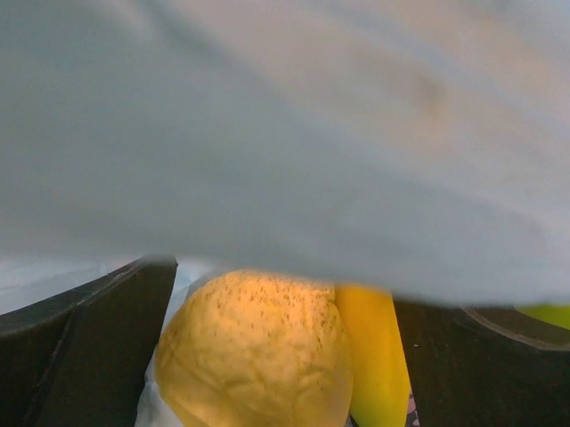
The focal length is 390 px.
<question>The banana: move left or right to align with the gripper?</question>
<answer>left</answer>
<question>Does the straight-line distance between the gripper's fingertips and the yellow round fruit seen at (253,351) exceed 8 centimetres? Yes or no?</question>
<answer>no</answer>
